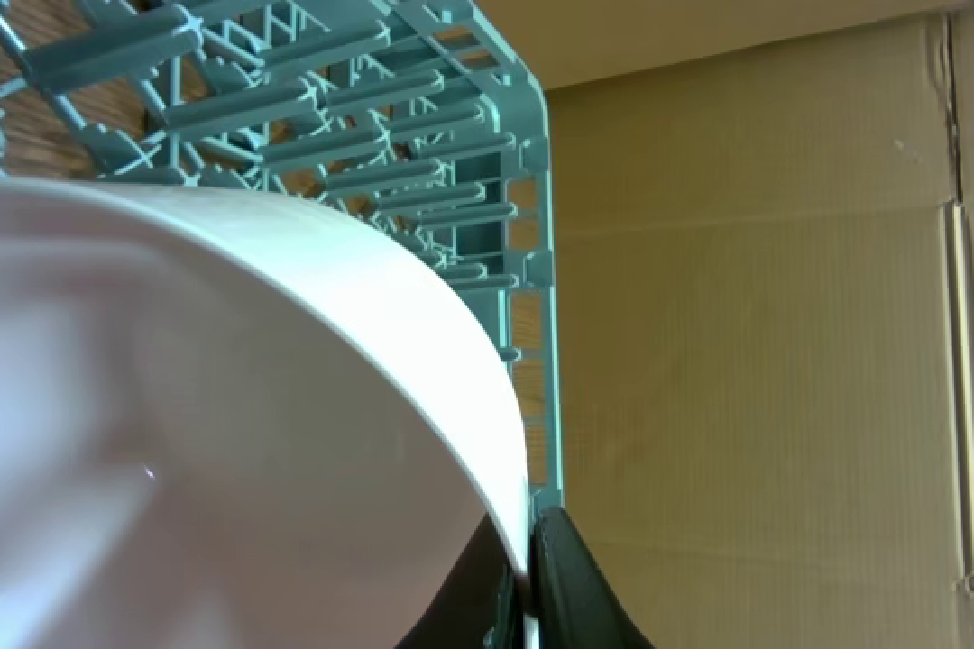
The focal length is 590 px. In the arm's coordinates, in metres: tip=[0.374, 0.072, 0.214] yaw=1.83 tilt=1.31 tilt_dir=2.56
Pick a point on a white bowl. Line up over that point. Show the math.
White bowl: pixel (238, 451)
Where the gripper would land: (122, 518)
Gap right in the picture: about 0.015 m
Gap up in the picture: about 0.015 m
Picture right, in the arm's axes = (cos(yaw), sin(yaw)) = (cos(1.83), sin(1.83)) = (-0.256, 0.967)
Picture up, in the arm's axes = (-sin(yaw), cos(yaw)) = (-0.967, -0.256)
Move = gap right * picture right + gap up * picture up = 0.015 * (-0.256, 0.967) + 0.015 * (-0.967, -0.256) = (-0.018, 0.011) m
New position = tip + move = (0.374, 0.072) + (-0.018, 0.011) = (0.356, 0.083) m
Length of the move = sqrt((-0.018)^2 + 0.011^2) = 0.021 m
Lined up to begin with (within 0.02 m)? 0.021 >= 0.02, so no
